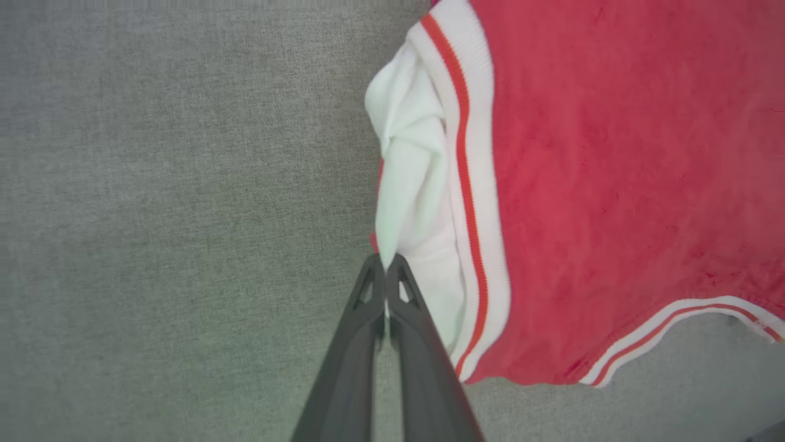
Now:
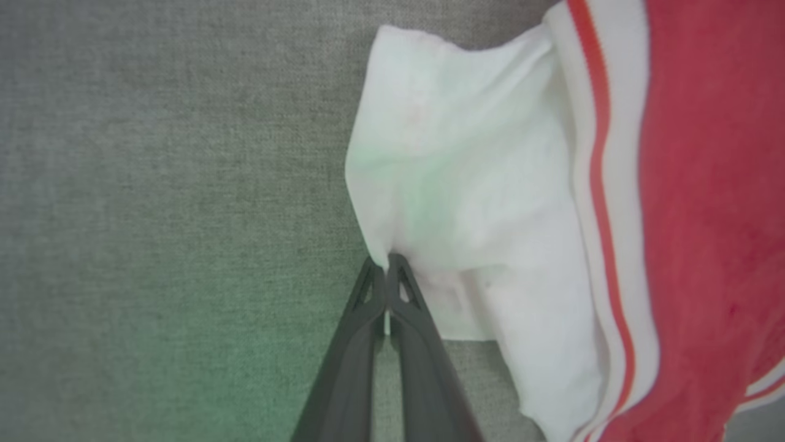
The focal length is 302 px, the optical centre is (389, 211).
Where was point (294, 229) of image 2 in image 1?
[191, 285]
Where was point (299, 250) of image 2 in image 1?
[196, 299]
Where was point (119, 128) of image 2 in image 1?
[65, 230]
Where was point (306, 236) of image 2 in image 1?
[200, 288]
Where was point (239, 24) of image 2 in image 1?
[139, 151]
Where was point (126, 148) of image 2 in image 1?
[71, 243]
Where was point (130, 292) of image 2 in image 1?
[80, 343]
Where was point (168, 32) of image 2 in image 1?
[92, 163]
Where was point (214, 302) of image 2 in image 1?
[139, 344]
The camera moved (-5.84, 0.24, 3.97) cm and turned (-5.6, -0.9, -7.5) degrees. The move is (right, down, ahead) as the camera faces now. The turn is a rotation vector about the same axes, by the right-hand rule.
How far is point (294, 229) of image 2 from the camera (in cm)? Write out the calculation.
Same point in image 1: (191, 285)
Lens distortion: small
Corrected for the turn = (191, 285) rotated by (5.6, 0.9, 7.5) degrees = (195, 229)
Parallax in x = 195 - 294 = -99 px
Pixels from centre = 195 - 389 = -194 px
Depth = (focal length · move right - pixels from centre · move ahead) / parallax = (302 · (-5.84) - (-194) · 3.97) / (-99) = (-1763.68 - (-770.18)) / (-99) = -993.5 / (-99) = 10.0 cm
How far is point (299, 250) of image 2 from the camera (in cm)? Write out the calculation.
Same point in image 1: (196, 299)
Lens distortion: small
Corrected for the turn = (196, 299) rotated by (5.6, 0.9, 7.5) degrees = (199, 243)
Parallax in x = 199 - 299 = -100 px
Pixels from centre = 199 - 389 = -190 px
Depth = (focal length · move right - pixels from centre · move ahead) / parallax = (302 · (-5.84) - (-190) · 3.97) / (-100) = (-1763.68 - (-754.3)) / (-100) = -1009.38 / (-100) = 10.1 cm
